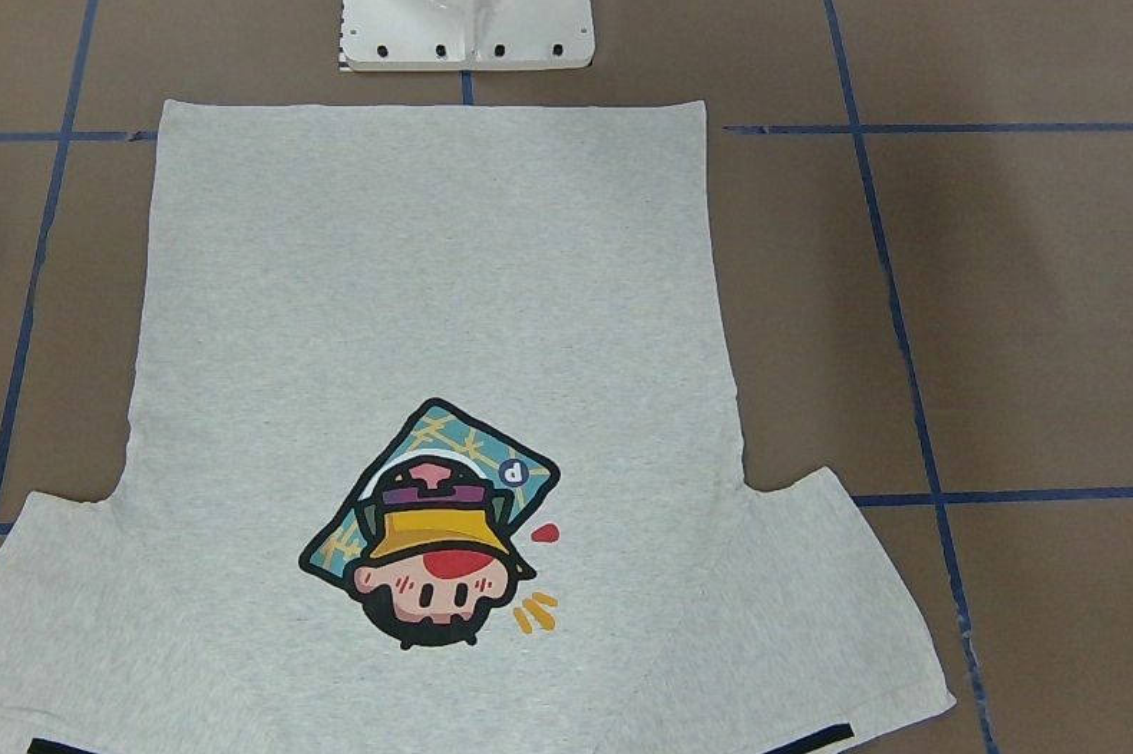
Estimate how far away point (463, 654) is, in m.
0.782
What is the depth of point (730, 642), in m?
0.795
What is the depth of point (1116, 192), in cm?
100.8
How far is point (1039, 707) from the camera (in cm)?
78.6
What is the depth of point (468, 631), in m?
0.789
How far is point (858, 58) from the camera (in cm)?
106.5
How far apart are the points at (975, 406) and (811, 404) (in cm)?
15.1
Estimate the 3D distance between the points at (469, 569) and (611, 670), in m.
0.139
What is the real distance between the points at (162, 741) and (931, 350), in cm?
73.6
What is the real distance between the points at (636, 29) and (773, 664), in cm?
67.1
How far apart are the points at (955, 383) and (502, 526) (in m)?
0.438
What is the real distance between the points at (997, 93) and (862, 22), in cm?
16.3
